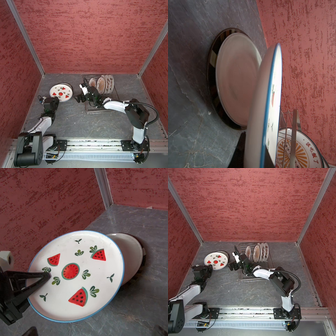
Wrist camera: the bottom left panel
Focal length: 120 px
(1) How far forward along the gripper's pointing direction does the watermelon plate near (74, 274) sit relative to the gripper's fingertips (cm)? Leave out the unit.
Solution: 15.3
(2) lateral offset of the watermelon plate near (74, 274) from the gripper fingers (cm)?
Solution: 3.5 to the left
